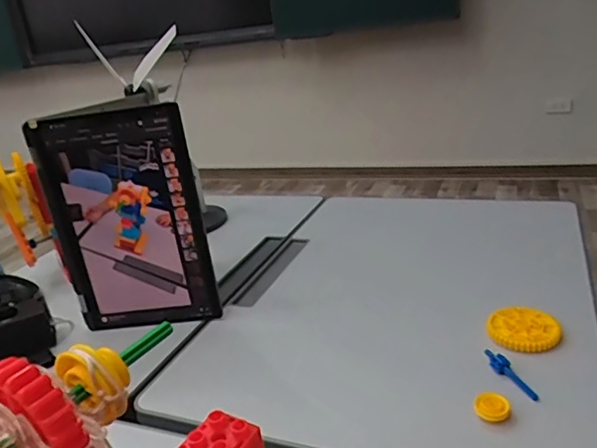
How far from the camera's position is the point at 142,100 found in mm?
819

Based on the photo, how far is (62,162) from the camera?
2.180 feet

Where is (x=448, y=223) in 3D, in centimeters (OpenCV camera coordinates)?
(28.0, -0.1, 97.7)

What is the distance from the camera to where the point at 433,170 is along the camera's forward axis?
8.518ft

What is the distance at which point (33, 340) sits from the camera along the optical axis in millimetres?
715

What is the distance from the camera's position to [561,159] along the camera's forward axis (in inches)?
89.32

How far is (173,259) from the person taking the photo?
0.709 metres

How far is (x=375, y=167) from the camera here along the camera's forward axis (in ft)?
9.229

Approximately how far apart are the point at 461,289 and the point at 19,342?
733mm

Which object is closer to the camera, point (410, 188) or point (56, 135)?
point (56, 135)

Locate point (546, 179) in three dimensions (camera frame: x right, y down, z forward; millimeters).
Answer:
(1031, -187, 2180)

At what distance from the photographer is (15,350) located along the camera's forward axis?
0.703 meters

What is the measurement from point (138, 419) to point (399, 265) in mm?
611

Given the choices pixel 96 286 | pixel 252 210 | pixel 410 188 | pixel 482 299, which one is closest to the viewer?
pixel 96 286

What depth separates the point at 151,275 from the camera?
2.368 ft

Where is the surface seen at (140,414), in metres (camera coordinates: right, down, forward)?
(-0.178, 0.214, 0.589)

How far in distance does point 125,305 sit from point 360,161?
2228mm

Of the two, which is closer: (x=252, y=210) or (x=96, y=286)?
(x=96, y=286)

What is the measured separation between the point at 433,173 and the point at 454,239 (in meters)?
1.690

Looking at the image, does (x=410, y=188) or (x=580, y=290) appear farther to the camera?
(x=410, y=188)

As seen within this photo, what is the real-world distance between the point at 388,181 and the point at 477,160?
52.5cm

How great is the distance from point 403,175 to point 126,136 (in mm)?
2202

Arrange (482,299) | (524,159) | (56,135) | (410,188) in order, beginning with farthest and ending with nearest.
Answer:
(410,188) > (524,159) > (482,299) > (56,135)
